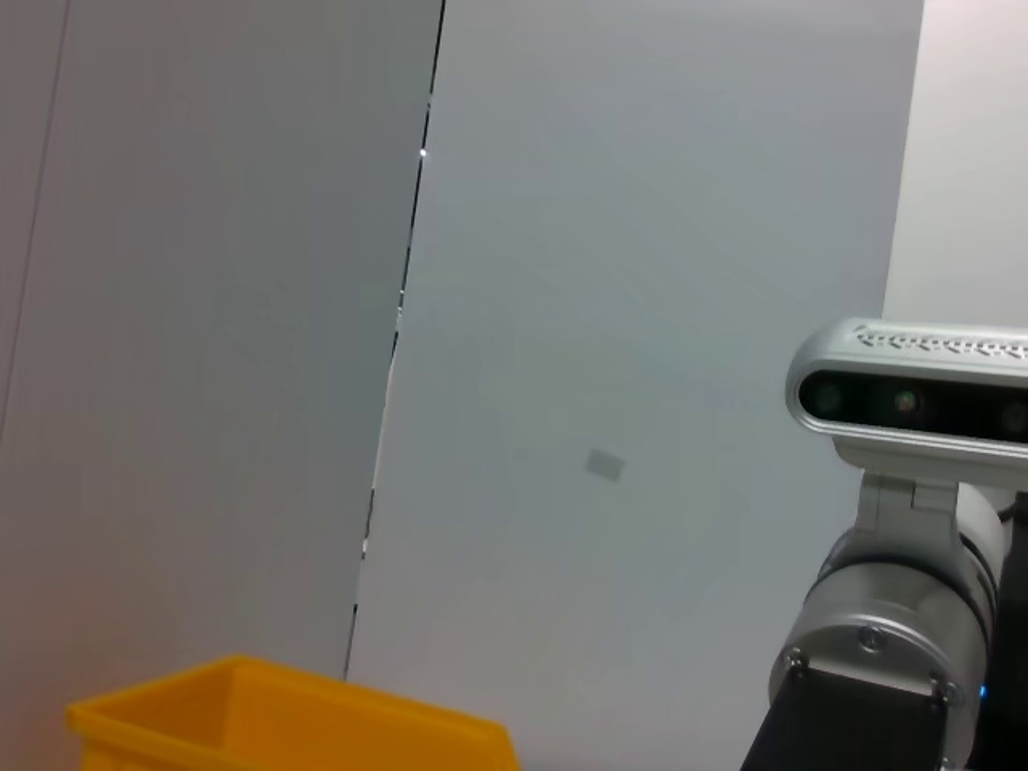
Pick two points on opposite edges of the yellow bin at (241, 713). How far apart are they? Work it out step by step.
Actual span ≈ 20.2 cm
Edges: (69, 713), (460, 713)
Apparent span = 460 - 69 = 391 px
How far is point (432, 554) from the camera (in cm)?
83.7
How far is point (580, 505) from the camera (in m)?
0.812
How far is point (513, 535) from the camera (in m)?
0.824
